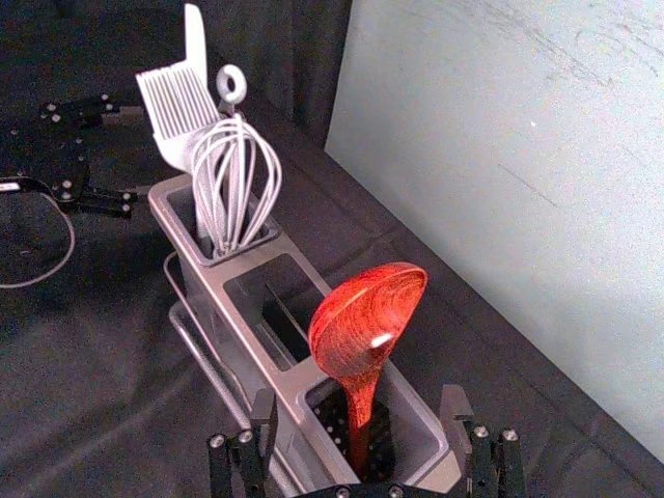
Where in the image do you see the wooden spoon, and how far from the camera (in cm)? <362, 324>, 17.9 cm
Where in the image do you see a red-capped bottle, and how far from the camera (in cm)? The camera can't see the red-capped bottle from here.
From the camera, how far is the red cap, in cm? I'd need a view that shows the red cap, and this one doesn't.
